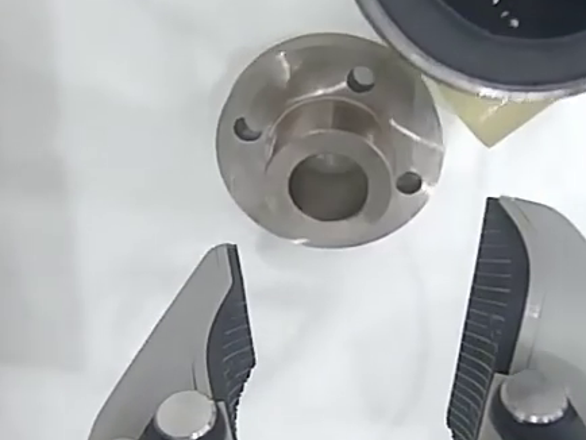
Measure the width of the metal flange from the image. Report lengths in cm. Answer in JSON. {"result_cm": 5.5}
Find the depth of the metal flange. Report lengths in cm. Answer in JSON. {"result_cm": 14.7}
